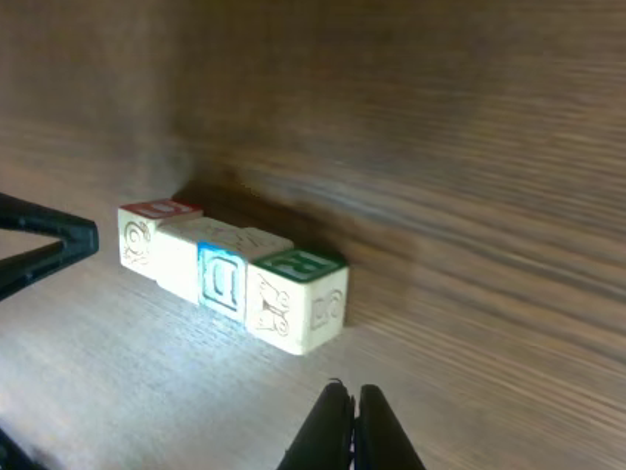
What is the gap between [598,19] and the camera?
12.5 cm

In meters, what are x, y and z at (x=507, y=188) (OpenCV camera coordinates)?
(0.063, -0.015, 0.150)

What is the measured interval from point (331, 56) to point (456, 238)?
0.083 metres

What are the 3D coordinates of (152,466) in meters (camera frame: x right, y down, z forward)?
(-0.110, 0.160, 0.340)

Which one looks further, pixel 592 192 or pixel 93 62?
pixel 93 62

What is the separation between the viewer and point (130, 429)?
0.349 meters

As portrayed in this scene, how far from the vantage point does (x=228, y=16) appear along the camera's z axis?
0.211m

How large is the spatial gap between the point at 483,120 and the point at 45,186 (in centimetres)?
32.0

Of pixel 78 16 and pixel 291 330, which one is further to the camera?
pixel 78 16

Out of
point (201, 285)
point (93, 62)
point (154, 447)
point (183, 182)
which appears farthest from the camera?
point (154, 447)

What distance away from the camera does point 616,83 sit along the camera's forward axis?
0.125 meters

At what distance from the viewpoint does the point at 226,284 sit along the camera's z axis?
0.198 metres

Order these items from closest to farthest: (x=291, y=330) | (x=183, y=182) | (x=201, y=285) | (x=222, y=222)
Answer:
(x=291, y=330)
(x=201, y=285)
(x=222, y=222)
(x=183, y=182)

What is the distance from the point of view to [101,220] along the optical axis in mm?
314

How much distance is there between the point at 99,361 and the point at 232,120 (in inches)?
9.09

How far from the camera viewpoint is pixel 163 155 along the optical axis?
0.260 meters

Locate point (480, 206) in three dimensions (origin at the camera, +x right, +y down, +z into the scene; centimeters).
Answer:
(5.6, -1.0, 15.6)

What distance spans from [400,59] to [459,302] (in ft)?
0.288

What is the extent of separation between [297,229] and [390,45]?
85 mm

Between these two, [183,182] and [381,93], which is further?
[183,182]

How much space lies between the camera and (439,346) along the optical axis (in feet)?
0.580

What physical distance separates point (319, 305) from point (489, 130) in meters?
0.087

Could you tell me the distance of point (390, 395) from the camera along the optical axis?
0.644 ft
